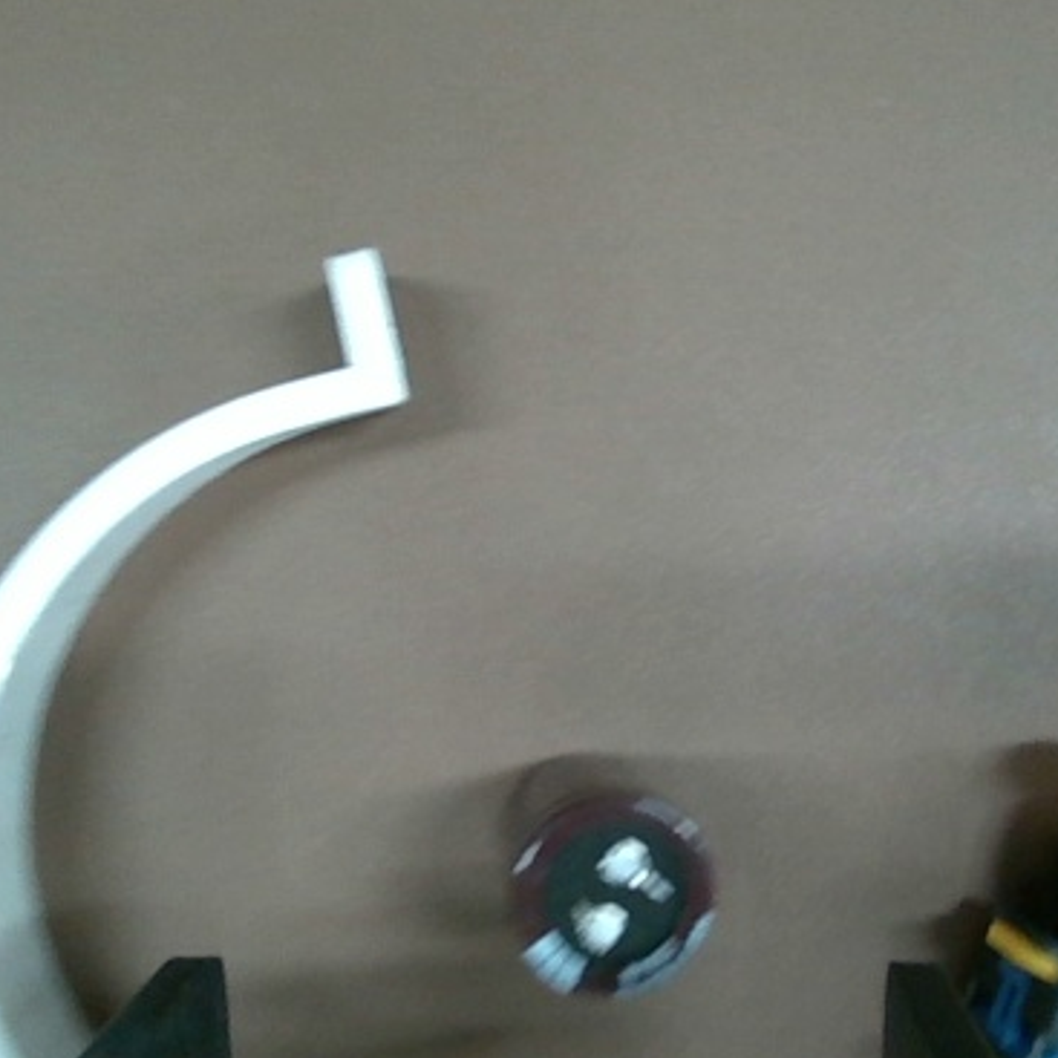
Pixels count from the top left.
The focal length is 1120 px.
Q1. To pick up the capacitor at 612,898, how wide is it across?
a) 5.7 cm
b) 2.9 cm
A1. b

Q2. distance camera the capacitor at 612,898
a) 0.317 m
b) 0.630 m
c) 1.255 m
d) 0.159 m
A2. d

